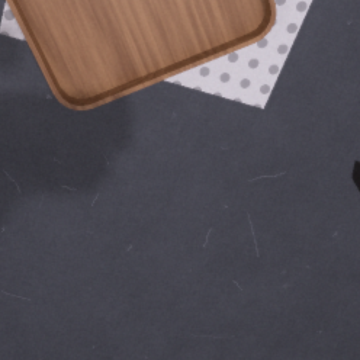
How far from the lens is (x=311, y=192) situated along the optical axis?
47.9cm

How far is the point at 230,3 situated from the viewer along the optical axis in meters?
0.39

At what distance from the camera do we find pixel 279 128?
1.458ft

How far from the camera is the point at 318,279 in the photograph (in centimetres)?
52.8

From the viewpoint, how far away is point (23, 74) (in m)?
0.40

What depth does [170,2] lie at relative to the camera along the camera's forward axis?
37.9 centimetres
